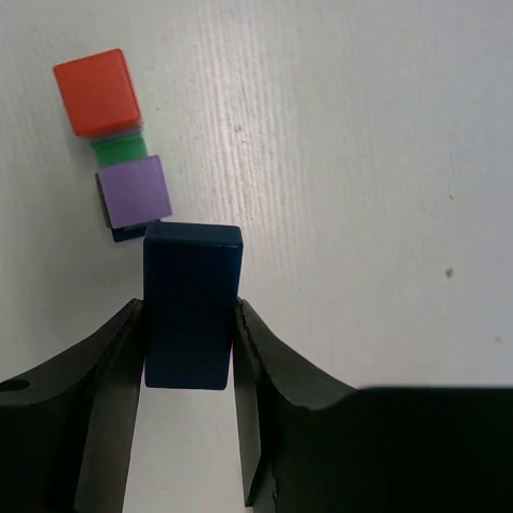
Width-wise, the purple cube near column 133, row 186 comes in at 0.03 m.
Of the dark blue block near column 191, row 261 and the purple cube near column 133, row 186, the camera is closer to the dark blue block.
